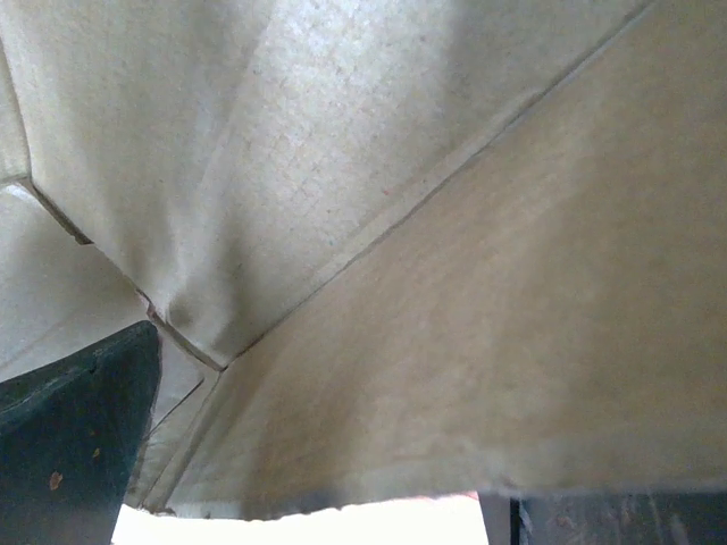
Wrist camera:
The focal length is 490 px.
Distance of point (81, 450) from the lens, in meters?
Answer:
0.096 meters
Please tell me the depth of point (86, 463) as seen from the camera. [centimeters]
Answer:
9.9 centimeters
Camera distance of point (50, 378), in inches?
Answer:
3.6 inches
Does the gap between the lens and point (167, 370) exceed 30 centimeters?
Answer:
No
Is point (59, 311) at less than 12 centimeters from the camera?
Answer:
No
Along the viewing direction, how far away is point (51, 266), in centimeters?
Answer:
16.3 centimeters
